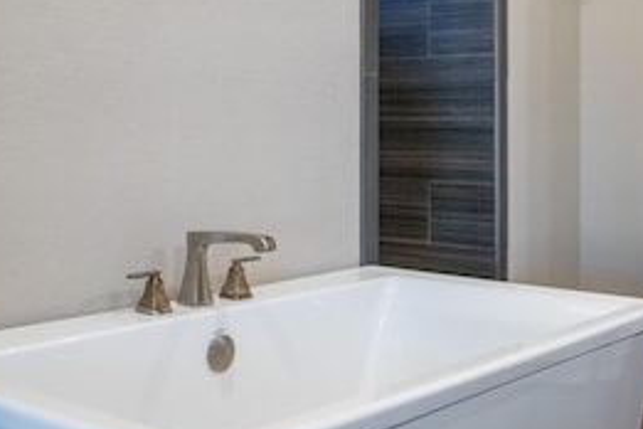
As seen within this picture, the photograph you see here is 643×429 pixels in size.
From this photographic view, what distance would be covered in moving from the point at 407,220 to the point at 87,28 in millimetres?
1792

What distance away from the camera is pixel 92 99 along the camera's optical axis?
215 cm

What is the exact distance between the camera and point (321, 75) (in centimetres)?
276

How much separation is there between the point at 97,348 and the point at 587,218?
2.52 metres

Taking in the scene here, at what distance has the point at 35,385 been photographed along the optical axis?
1838 mm

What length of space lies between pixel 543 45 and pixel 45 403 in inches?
106

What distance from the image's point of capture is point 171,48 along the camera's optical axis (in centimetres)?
231

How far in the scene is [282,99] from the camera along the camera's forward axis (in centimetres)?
263

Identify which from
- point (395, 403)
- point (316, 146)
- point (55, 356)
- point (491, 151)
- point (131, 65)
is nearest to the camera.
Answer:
point (395, 403)

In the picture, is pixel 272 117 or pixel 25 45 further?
pixel 272 117

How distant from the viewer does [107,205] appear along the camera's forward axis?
220cm

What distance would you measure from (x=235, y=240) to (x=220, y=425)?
0.40 metres

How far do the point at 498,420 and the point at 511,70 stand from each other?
2.00m

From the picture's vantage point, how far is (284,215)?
8.76 feet

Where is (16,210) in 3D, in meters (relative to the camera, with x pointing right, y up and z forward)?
(-0.62, 0.01, 2.02)

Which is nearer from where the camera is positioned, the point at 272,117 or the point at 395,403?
the point at 395,403

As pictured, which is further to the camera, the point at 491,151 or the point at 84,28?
the point at 491,151

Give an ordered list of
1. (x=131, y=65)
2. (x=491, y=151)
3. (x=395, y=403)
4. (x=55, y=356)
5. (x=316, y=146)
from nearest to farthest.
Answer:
1. (x=395, y=403)
2. (x=55, y=356)
3. (x=131, y=65)
4. (x=316, y=146)
5. (x=491, y=151)

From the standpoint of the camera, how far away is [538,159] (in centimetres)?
371

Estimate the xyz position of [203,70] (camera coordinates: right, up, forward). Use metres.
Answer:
(-0.29, 0.35, 2.40)

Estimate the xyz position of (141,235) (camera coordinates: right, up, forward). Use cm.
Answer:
(-41, -5, 228)

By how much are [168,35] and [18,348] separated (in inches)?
32.7

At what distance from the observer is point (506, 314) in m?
2.41
